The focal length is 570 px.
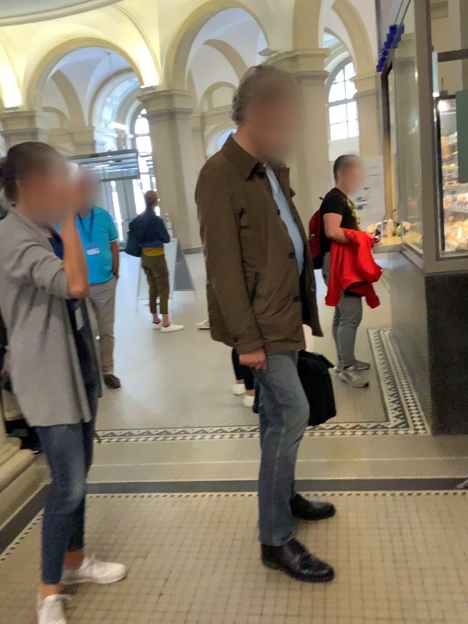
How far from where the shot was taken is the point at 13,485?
297cm

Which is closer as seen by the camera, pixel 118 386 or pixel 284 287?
pixel 284 287

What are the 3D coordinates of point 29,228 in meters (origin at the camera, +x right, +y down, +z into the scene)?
(-0.68, -0.28, 1.87)

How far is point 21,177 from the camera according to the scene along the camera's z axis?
191 cm

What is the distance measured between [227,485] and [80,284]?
1.50 meters

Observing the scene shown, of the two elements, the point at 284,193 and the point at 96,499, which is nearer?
the point at 284,193

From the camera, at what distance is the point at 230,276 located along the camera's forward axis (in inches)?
84.2

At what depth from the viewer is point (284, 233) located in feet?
7.21

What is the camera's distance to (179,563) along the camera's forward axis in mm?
2366

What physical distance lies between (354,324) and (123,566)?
2558 mm

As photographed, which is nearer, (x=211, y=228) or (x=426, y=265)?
(x=211, y=228)

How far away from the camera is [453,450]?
3.10 meters

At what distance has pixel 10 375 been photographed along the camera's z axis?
7.00ft

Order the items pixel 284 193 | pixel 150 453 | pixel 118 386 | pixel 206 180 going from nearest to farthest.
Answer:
pixel 206 180, pixel 284 193, pixel 150 453, pixel 118 386

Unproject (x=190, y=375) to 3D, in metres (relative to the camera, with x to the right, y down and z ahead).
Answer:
(-0.37, 0.54, 4.87)

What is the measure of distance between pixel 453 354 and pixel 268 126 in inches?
69.3

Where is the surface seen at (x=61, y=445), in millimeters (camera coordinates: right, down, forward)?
(-602, 466, 1996)

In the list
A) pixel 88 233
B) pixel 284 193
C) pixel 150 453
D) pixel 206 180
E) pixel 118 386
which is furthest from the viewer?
pixel 118 386

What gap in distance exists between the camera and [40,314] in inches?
76.3

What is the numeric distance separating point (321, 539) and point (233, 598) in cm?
49

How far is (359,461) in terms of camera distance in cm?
305

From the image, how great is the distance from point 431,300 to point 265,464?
1483 millimetres

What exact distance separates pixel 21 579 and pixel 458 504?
1.93m
